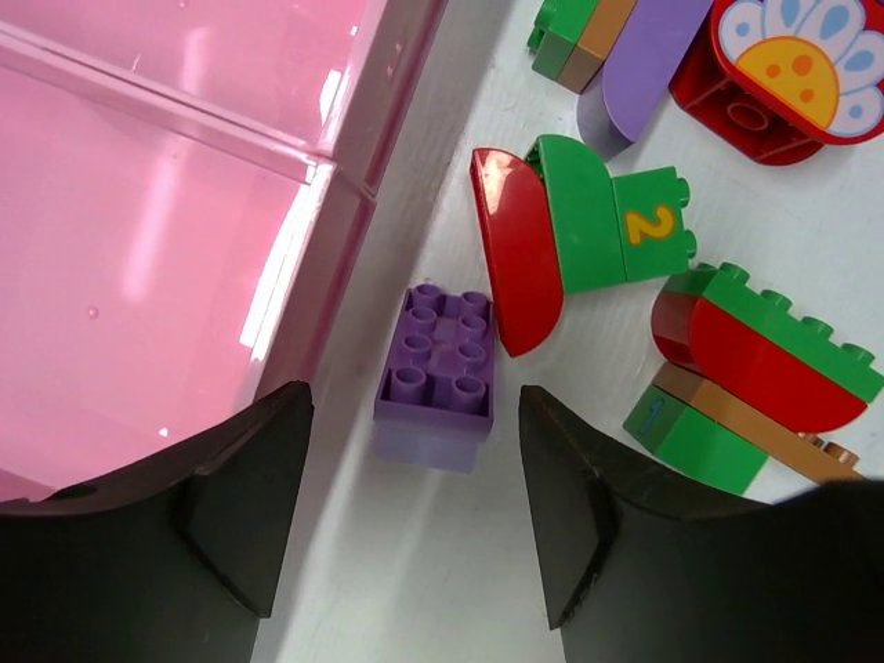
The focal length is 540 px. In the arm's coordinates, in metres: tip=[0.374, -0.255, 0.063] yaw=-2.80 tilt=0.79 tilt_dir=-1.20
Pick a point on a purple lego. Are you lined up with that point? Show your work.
Purple lego: pixel (434, 404)
Spot straight below the gripper: (412, 397)
Offset right in the picture ≈ 0.007 m
Offset up in the picture ≈ -0.002 m
Picture right, in the arm's axes = (cos(yaw), sin(yaw)) = (cos(-2.80), sin(-2.80)) = (-0.942, -0.335)
Picture up, in the arm's axes = (-sin(yaw), cos(yaw)) = (0.335, -0.942)
Move = offset right · picture right + offset up · picture up = 0.007 · (-0.942, -0.335) + (-0.002) · (0.335, -0.942) = (-0.007, 0.000) m
Goal = tip + move = (0.374, -0.255) + (-0.007, 0.000) = (0.367, -0.255) m
Length of the move = √((-0.007)² + 0.000²) = 0.007 m
Lined up (within 0.02 m)? 0.007 < 0.02, so yes
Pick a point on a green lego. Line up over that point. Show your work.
Green lego: pixel (670, 428)
Spot straight below the gripper: (412, 397)
Offset right in the picture ≈ 0.080 m
Offset up in the picture ≈ -0.015 m
Picture right, in the arm's axes = (cos(yaw), sin(yaw)) = (cos(-2.80), sin(-2.80)) = (-0.942, -0.335)
Picture up, in the arm's axes = (-sin(yaw), cos(yaw)) = (0.335, -0.942)
Move = offset right · picture right + offset up · picture up = 0.080 · (-0.942, -0.335) + (-0.015) · (0.335, -0.942) = (-0.080, -0.013) m
Goal = tip + move = (0.374, -0.255) + (-0.080, -0.013) = (0.294, -0.268) m
Length of the move = √((-0.080)² + (-0.013)²) = 0.081 m
Lined up before moving (within 0.02 m)? 0.081 ≥ 0.02, so no
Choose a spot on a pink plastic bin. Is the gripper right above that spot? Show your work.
Pink plastic bin: pixel (195, 145)
Spot straight below the gripper: (412, 397)
Offset right in the picture ≈ -0.079 m
Offset up in the picture ≈ 0.079 m
Picture right, in the arm's axes = (cos(yaw), sin(yaw)) = (cos(-2.80), sin(-2.80)) = (-0.942, -0.335)
Picture up, in the arm's axes = (-sin(yaw), cos(yaw)) = (0.335, -0.942)
Move = offset right · picture right + offset up · picture up = -0.079 · (-0.942, -0.335) + 0.079 · (0.335, -0.942) = (0.101, -0.048) m
Goal = tip + move = (0.374, -0.255) + (0.101, -0.048) = (0.475, -0.303) m
Length of the move = √(0.101² + (-0.048)²) = 0.112 m
Lined up (within 0.02 m)? 0.112 ≥ 0.02, so no
